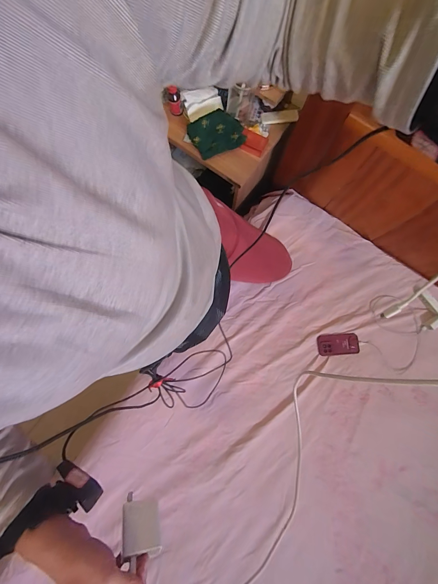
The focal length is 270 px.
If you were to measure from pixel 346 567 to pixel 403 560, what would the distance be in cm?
18.5

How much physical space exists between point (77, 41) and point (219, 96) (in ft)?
3.125

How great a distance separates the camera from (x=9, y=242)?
153 mm

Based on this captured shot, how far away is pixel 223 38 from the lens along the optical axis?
0.209 m

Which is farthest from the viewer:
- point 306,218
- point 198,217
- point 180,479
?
point 306,218

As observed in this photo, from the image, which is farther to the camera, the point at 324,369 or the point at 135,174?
the point at 324,369

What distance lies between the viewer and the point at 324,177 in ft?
3.080

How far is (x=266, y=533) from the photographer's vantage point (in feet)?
2.782

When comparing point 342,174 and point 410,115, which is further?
point 342,174

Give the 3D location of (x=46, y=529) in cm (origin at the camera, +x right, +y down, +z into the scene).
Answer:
(-20.0, 27.4, 30.9)

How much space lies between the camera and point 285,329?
101.7 centimetres

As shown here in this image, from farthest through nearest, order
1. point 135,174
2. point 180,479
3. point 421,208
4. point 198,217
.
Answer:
point 180,479, point 421,208, point 198,217, point 135,174

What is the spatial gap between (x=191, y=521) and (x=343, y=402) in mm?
661

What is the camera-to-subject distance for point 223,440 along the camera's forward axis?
945mm

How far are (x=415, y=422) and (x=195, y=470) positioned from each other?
0.796 metres

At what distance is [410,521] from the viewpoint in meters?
0.888

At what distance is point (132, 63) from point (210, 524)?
116.2 centimetres

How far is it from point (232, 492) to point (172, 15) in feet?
3.677

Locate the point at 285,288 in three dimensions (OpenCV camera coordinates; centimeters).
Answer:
(26.0, -1.4, 104.3)

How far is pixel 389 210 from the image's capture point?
92.2cm

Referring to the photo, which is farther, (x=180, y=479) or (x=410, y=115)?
(x=180, y=479)

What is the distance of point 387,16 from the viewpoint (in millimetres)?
179

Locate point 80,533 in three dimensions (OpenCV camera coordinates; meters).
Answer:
(-0.168, 0.292, 0.323)
